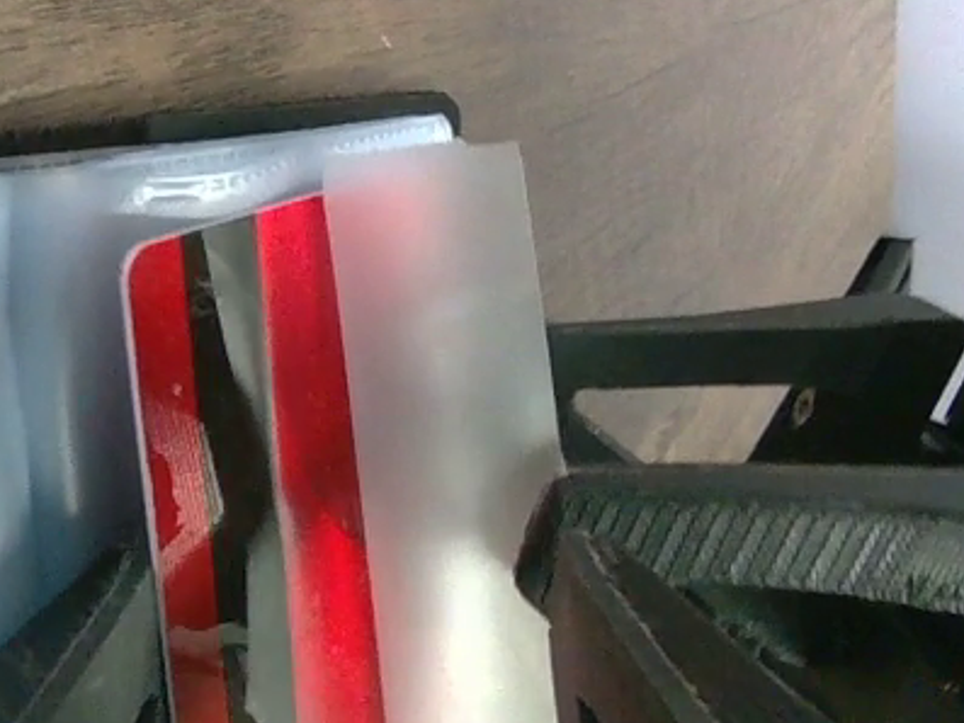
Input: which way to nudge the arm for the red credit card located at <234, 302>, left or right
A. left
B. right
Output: A
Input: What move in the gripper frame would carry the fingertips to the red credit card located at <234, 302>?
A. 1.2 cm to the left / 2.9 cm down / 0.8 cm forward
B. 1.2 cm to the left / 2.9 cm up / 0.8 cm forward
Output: B
